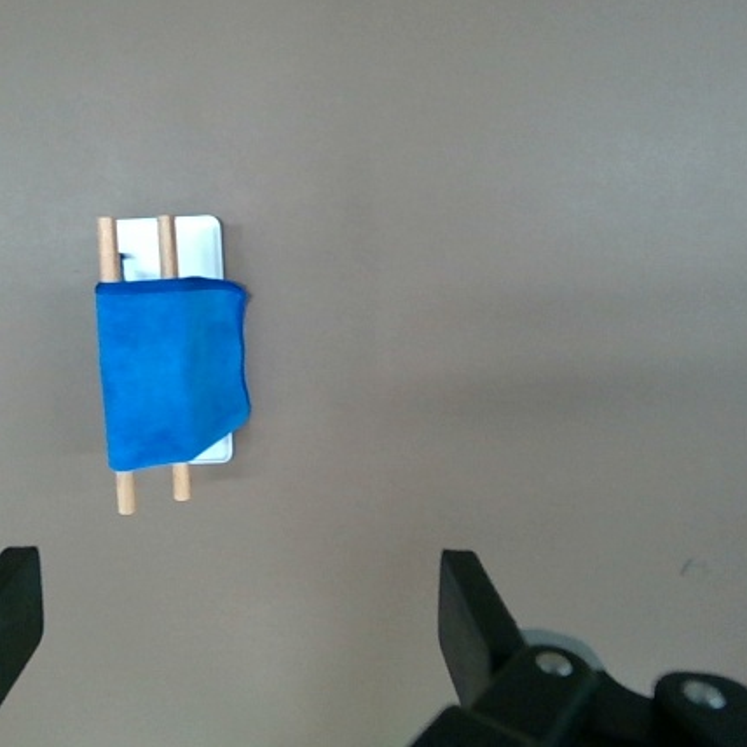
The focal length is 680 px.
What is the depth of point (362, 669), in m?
0.70
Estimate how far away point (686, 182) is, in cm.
62.6
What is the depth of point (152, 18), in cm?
63.1
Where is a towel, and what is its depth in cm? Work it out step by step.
Pixel: (170, 332)
Edge pixels: (170, 280), (181, 462)
Size in pixels = √((181 - 170)² + (462 - 280)²) = 182 px
Real size ≈ 14.8 cm
Depth = focal length · real size / size in pixels = 680 · 14.8 / 182 = 55.3 cm
